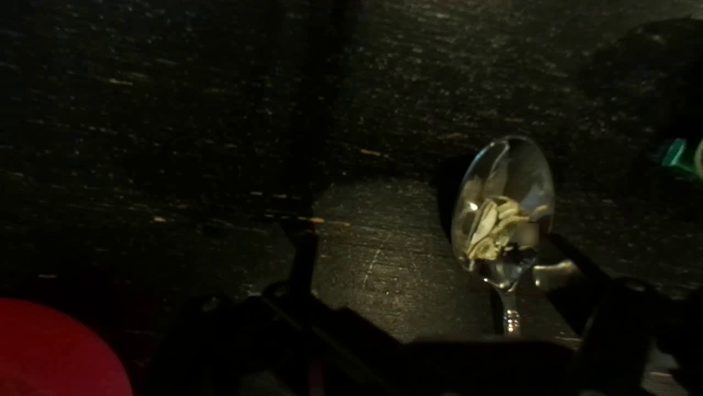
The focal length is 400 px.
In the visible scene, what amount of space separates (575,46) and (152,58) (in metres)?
0.161

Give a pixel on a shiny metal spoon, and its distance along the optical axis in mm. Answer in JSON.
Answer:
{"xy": [510, 322], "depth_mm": 184}

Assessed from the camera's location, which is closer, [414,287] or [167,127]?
[167,127]

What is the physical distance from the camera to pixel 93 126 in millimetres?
151

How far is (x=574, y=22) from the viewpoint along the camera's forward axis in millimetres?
155

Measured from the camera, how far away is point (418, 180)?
0.167 meters

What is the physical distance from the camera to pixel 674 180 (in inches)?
6.98

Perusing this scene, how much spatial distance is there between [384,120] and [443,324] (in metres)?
0.098

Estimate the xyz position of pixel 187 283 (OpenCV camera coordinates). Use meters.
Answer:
(-0.071, 0.035, 0.171)

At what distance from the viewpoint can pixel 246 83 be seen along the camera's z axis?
0.151 m

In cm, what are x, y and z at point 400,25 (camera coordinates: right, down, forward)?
(1.7, -6.5, 15.0)

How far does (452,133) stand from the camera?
0.534 feet

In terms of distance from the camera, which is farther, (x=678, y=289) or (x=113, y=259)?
(x=678, y=289)

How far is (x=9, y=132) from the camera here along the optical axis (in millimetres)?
150

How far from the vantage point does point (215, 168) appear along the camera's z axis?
6.26 inches

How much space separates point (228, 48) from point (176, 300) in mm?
106

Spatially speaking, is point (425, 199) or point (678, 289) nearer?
point (425, 199)

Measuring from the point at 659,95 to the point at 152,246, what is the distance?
0.218 metres
